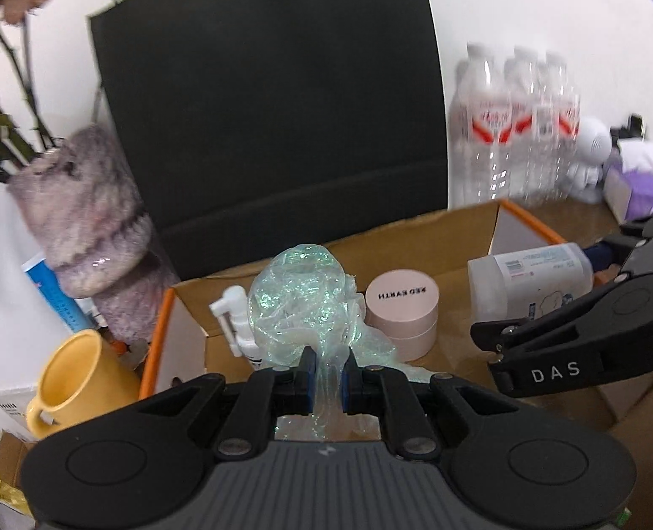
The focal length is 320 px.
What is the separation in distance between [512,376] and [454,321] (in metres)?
0.15

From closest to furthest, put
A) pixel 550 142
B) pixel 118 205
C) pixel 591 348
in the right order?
1. pixel 591 348
2. pixel 118 205
3. pixel 550 142

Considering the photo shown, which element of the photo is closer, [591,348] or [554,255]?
[591,348]

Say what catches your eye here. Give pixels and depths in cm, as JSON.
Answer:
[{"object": "pink jar", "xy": [402, 308], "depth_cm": 21.7}, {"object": "iridescent plastic bag", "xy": [306, 293], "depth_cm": 16.8}, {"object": "small spray bottle", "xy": [238, 323], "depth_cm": 19.5}, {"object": "cardboard box", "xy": [415, 247], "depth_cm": 28.3}]

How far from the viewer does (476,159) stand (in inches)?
13.30

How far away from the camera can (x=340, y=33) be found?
176 mm

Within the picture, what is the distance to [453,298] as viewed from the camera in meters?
0.28

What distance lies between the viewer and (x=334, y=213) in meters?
0.26

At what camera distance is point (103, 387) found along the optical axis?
0.20 meters

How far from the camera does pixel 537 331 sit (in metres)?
0.11

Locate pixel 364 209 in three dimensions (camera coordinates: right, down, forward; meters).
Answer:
(0.031, -0.046, 0.257)

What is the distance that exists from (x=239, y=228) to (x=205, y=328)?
0.369 feet

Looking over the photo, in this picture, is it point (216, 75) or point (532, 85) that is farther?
point (532, 85)

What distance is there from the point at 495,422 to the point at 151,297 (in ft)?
1.10

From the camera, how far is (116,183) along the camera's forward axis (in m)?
0.24

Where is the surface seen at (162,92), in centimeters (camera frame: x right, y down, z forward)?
(-11.6, -12.4, 17.8)

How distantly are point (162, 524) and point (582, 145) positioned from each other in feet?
1.81

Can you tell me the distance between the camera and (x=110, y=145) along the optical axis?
0.771 ft
